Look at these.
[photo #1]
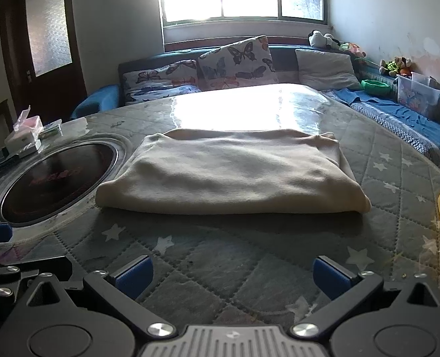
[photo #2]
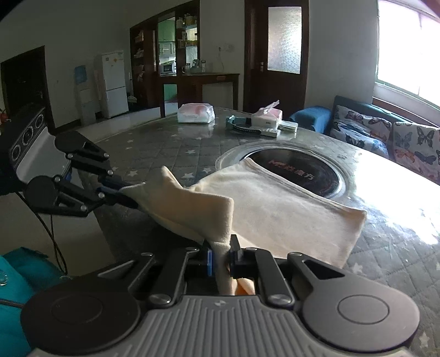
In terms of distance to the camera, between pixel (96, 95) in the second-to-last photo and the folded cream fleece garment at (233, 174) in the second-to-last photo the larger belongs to pixel (96, 95) in the second-to-last photo.
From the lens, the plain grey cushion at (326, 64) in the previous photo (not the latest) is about 2.00 m away.
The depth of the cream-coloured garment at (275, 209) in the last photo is 0.33 m.
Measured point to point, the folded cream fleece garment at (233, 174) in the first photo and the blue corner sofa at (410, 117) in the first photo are 1.76 m apart.
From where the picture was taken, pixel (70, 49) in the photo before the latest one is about 1.86 m away.
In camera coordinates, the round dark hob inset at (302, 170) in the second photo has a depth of 0.45 m.
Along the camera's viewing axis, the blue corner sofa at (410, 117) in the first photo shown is 1.34 m out.
